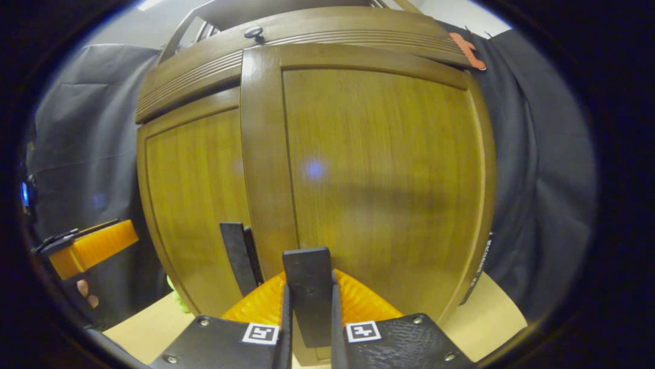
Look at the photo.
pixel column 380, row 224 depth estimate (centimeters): 16.5
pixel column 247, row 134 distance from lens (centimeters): 14.0
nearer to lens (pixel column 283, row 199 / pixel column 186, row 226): pixel column 283, row 199
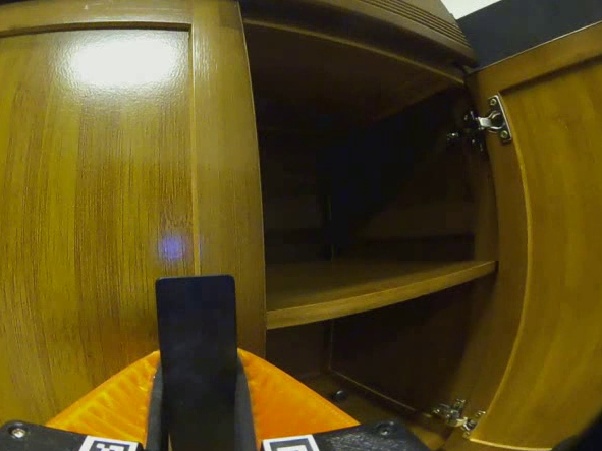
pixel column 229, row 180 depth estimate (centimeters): 14.4
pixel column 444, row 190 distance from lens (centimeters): 34.3
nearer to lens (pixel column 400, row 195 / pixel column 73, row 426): pixel column 73, row 426
